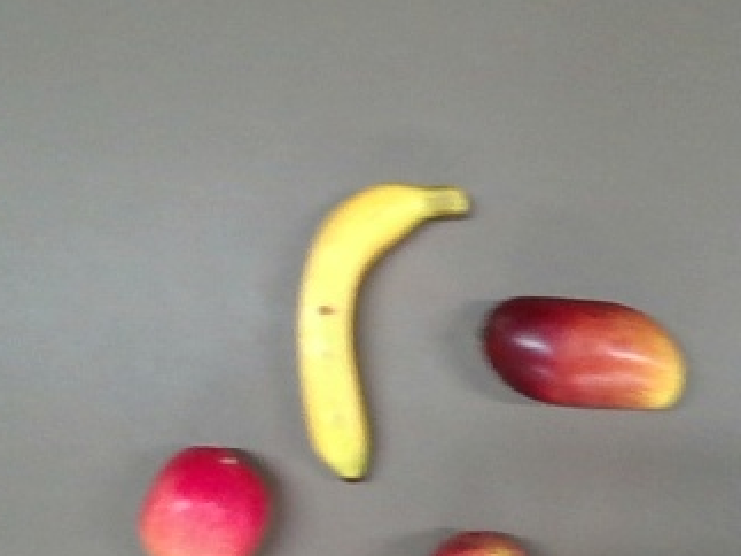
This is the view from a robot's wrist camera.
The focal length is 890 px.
How far does the banana @ [377, 217] lie from the point of view of this shot? approx. 54.3 cm
Estimate the physical length of the oblong red-and-yellow mango-like fruit @ [590, 354] from the picture. approx. 12.2 cm
From this photo, how wide is the oblong red-and-yellow mango-like fruit @ [590, 354]? approx. 6.1 cm
Can you estimate how far the oblong red-and-yellow mango-like fruit @ [590, 354] is from the banana @ [377, 217]? approx. 15.4 cm
